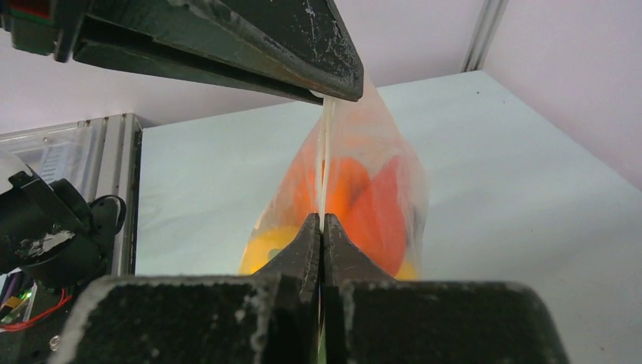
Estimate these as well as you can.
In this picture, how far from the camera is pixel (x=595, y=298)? 36.5 cm.
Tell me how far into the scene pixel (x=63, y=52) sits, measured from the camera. 7.9 cm.
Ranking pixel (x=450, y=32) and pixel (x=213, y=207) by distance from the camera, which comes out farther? Pixel (x=450, y=32).
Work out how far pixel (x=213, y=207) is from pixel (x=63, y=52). 38.2 cm.
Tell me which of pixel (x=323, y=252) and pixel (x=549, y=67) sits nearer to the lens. Pixel (x=323, y=252).
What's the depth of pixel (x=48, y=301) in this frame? 34.5 cm.
